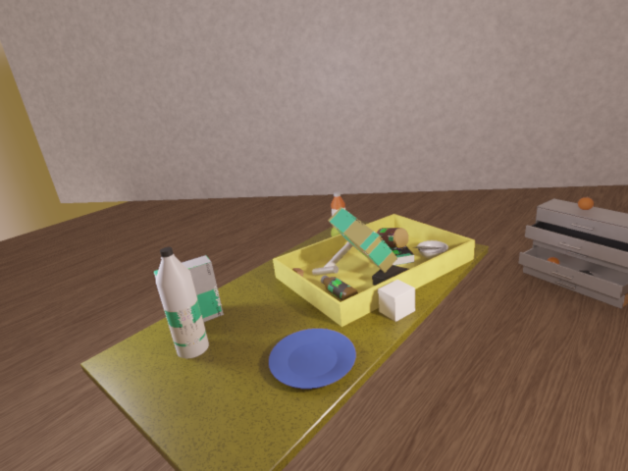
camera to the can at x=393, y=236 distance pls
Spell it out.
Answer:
One hundred forty-two centimetres.
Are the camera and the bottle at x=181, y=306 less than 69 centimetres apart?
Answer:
Nope.
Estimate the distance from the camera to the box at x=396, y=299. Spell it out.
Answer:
One hundred twelve centimetres.
